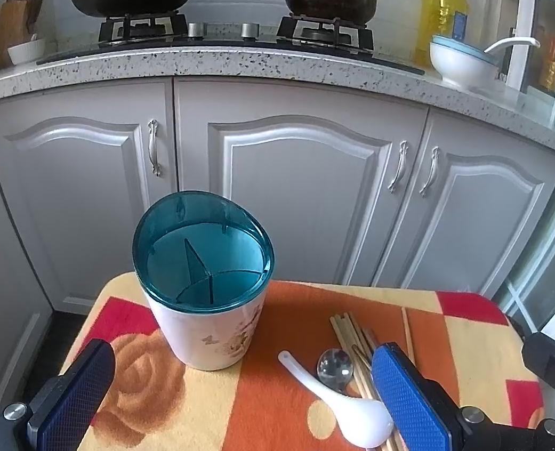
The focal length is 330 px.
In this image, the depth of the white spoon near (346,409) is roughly 11 in.
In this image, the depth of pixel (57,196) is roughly 23 in.
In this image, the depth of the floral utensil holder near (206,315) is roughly 9 in.
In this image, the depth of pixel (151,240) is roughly 11 in.
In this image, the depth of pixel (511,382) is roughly 12 in.
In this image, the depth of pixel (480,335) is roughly 15 in.
